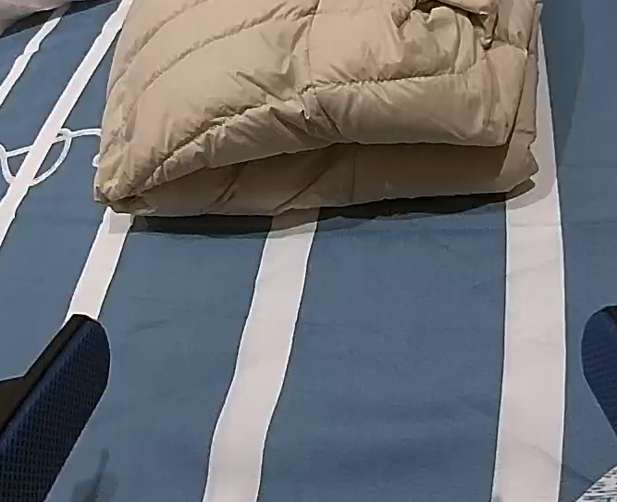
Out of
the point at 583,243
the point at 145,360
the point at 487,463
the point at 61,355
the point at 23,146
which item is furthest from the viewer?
the point at 23,146

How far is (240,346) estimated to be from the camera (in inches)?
11.49

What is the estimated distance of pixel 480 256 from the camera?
27.2cm

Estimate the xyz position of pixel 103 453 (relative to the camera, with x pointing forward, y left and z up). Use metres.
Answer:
(0.284, 0.112, -0.114)

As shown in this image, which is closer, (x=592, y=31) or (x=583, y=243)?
(x=583, y=243)

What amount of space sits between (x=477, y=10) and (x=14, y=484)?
0.878ft

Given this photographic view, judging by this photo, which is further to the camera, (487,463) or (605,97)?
(605,97)

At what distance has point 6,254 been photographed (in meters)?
0.399

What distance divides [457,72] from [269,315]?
6.04 inches

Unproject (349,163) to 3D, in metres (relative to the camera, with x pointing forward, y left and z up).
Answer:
(0.287, -0.021, 0.045)

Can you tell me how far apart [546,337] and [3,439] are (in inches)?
8.80

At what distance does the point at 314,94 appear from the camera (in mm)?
254

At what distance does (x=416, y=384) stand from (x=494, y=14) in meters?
0.184

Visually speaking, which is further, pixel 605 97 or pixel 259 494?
pixel 605 97

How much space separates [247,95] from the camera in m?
0.262

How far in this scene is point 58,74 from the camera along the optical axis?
519mm

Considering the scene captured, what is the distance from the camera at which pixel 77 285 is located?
1.166 feet

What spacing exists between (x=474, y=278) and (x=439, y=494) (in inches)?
4.11

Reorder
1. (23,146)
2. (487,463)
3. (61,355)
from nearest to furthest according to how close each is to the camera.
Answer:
(61,355) → (487,463) → (23,146)

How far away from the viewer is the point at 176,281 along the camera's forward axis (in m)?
0.329

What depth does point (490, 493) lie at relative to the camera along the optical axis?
0.215m

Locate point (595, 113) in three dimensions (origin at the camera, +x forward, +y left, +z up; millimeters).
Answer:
(288, -164, 74)
